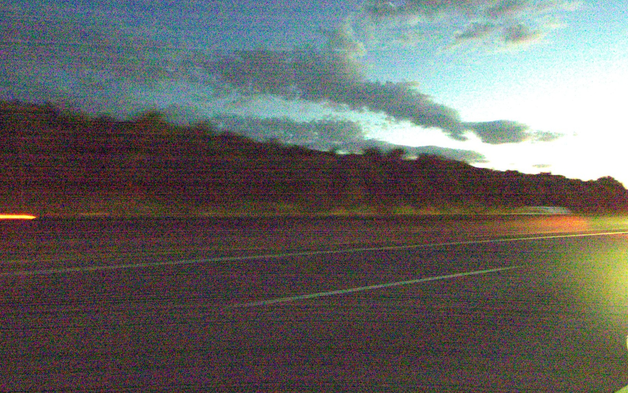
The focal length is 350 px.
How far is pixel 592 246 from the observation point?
12.6 m

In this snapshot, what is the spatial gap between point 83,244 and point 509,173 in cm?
8375

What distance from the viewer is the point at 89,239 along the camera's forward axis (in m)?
7.99

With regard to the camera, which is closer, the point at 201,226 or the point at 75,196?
the point at 201,226

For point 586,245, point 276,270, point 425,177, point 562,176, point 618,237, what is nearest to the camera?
point 276,270

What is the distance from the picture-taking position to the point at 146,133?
32.6 m

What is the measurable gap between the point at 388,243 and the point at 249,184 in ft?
84.4

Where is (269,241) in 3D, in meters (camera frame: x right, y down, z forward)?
(-1.33, 1.27, 10.21)

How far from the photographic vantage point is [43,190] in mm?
28130

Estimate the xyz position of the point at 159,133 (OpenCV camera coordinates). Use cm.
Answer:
(-1476, -575, 3296)

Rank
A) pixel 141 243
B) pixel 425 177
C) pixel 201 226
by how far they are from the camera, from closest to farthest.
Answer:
pixel 141 243 < pixel 201 226 < pixel 425 177

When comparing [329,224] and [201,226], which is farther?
[329,224]

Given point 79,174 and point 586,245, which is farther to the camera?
point 79,174

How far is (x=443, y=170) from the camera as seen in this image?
5431 cm

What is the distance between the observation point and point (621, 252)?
11086 mm

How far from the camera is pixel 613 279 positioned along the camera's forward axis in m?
6.99

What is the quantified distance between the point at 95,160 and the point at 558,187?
78.4m

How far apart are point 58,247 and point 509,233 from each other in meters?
17.4

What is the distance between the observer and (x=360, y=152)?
2169 inches

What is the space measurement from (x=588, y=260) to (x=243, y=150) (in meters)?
32.7

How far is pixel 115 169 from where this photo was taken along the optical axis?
29.9 metres

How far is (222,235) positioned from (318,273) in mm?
3828

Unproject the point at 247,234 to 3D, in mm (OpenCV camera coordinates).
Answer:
(-1907, 1050, 9982)
